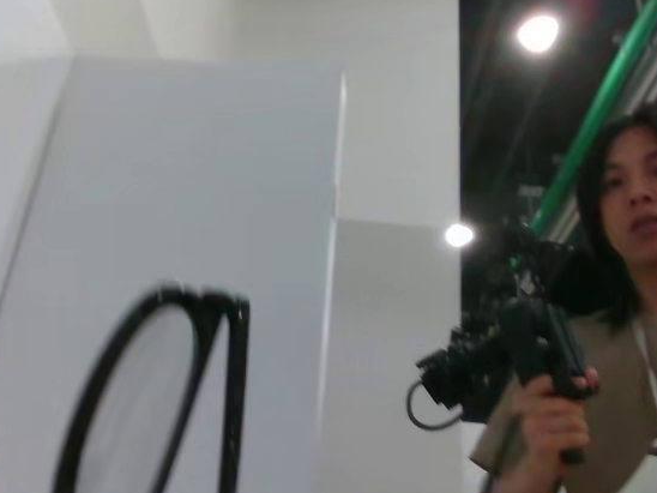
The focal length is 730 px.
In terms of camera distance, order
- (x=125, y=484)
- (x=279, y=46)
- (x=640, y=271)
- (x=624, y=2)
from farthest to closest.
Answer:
(x=624, y=2) > (x=279, y=46) > (x=640, y=271) > (x=125, y=484)

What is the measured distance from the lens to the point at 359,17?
2.373 m

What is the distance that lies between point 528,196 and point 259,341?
365.6cm

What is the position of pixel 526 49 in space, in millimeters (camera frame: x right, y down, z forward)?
(912, -907, 3455)

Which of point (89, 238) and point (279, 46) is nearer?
point (89, 238)

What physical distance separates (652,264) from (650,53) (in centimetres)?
157.0

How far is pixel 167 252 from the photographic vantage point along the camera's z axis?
854mm

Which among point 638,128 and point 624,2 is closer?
point 638,128

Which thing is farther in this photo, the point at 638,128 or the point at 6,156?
the point at 638,128

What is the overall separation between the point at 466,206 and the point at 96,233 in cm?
376.1

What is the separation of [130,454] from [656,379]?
2.193ft

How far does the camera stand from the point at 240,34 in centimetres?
228.3

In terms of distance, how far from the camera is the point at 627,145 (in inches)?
41.15

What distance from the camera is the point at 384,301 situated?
74.76 inches

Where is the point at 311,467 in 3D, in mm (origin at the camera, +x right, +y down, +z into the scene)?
(-18, 232, 764)

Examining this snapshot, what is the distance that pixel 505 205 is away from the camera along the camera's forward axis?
4.402 m

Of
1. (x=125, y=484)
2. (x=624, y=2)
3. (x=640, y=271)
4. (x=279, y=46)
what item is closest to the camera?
(x=125, y=484)

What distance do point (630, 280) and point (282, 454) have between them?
0.591 meters

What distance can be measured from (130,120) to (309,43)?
57.33 inches

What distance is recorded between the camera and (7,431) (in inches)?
29.18

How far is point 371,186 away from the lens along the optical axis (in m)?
2.064

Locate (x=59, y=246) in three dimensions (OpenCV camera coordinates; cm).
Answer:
(-31.1, 0.0, 83.9)

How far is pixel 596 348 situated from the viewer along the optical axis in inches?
41.14
